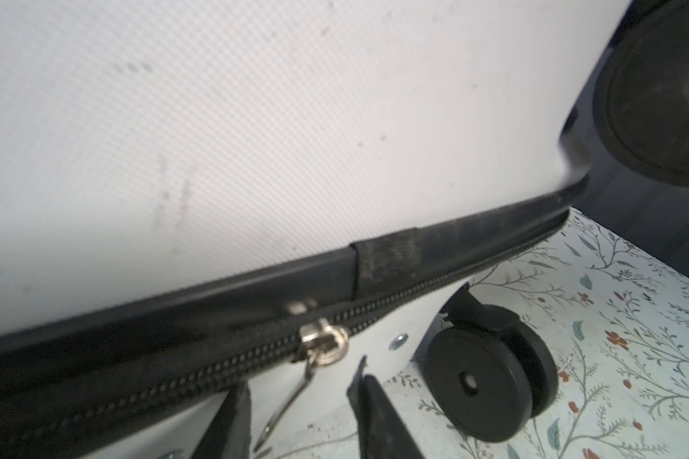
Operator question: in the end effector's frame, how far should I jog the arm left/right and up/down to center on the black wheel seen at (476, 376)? 9.6 cm to the right, then 6.9 cm down
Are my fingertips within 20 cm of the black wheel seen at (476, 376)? yes
